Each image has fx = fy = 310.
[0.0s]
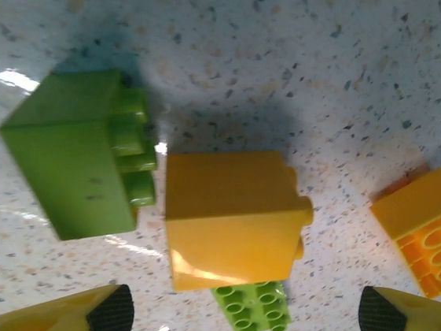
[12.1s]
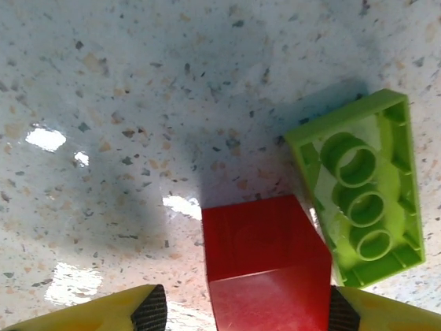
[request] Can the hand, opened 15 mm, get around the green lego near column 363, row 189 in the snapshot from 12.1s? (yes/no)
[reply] no
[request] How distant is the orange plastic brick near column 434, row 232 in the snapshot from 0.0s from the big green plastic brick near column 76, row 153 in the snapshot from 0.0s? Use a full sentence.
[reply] The distance from the big green plastic brick near column 76, row 153 in the snapshot from 0.0s to the orange plastic brick near column 434, row 232 in the snapshot from 0.0s is 128 mm.
